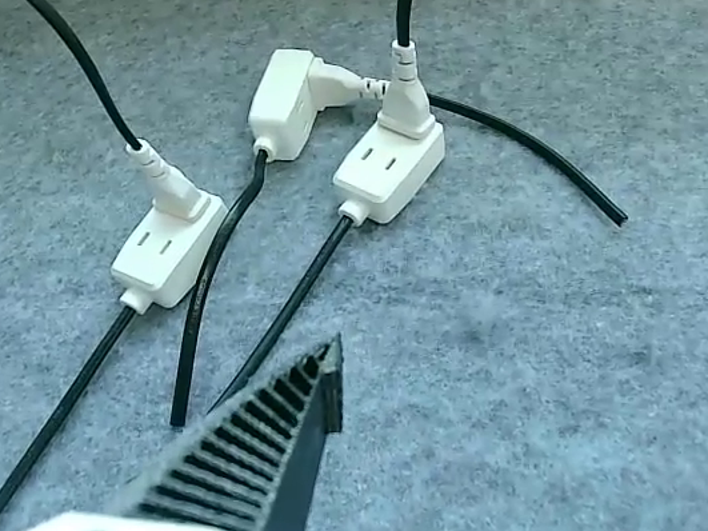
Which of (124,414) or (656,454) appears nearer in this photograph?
(656,454)

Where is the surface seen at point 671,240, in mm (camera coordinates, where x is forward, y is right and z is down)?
(228, 121, -9)

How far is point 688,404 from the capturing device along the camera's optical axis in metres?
0.194

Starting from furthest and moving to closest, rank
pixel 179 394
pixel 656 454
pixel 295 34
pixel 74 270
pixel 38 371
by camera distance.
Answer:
pixel 295 34 → pixel 74 270 → pixel 38 371 → pixel 179 394 → pixel 656 454

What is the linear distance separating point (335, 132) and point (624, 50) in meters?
0.144

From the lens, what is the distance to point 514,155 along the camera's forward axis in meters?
0.263

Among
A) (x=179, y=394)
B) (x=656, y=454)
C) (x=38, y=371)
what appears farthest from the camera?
(x=38, y=371)

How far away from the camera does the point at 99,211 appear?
28.3 cm

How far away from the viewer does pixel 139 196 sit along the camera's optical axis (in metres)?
0.285

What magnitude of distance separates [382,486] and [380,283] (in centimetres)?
7.7

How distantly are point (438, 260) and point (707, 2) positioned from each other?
0.658 ft

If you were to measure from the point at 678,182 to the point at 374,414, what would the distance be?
15.4 centimetres

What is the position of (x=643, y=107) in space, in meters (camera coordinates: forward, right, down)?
(0.267, 0.129, -0.070)

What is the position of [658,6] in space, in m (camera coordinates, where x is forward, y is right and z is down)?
(0.301, 0.153, -0.130)

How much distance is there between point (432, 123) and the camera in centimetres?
24.7

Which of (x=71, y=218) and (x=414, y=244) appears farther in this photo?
(x=71, y=218)

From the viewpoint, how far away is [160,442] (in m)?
0.217

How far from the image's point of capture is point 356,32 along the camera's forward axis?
0.325m

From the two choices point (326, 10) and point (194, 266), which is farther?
point (326, 10)

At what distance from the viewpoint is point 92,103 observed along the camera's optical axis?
326 mm

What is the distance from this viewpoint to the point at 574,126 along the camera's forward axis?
10.52 inches

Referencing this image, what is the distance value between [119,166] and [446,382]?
0.632 ft

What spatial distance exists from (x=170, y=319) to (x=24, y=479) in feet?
0.245
